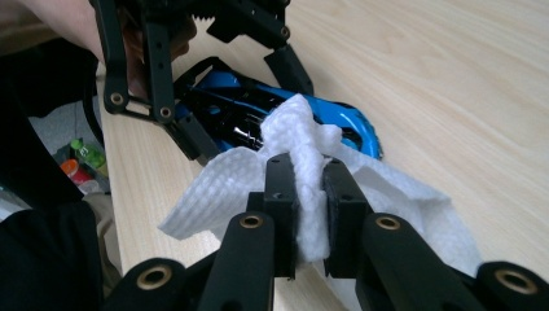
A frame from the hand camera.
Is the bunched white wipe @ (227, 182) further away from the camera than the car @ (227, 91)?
No.
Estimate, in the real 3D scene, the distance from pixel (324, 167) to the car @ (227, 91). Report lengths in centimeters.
10.4 centimeters.
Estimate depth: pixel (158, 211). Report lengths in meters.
0.179 meters.
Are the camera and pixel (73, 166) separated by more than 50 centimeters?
Yes.
